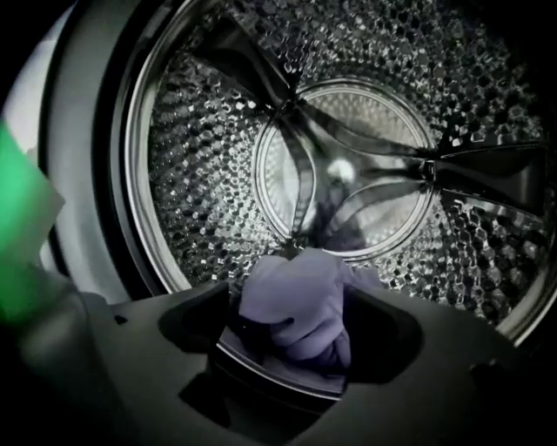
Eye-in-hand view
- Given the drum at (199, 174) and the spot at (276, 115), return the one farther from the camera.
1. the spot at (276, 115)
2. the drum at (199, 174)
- 1. the spot at (276, 115)
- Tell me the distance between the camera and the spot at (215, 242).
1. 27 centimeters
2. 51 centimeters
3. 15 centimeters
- 1. 27 centimeters
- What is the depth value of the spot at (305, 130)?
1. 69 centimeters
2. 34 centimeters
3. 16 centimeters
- 2. 34 centimeters
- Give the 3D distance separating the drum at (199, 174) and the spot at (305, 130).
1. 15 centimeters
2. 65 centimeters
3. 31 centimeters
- 3. 31 centimeters
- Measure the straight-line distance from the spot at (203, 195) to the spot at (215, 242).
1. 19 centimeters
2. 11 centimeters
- 2. 11 centimeters
